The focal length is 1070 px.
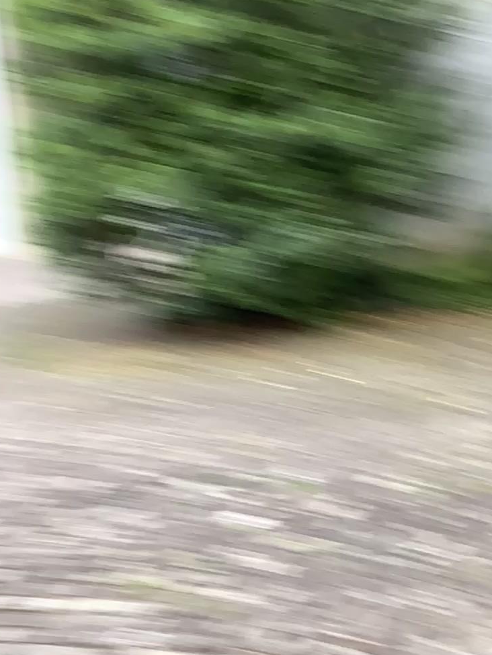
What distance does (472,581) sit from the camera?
3331mm

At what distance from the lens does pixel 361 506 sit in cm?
412

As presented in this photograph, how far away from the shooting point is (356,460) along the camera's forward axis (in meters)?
4.67

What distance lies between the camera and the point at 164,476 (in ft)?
15.5

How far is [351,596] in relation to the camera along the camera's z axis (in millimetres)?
3316
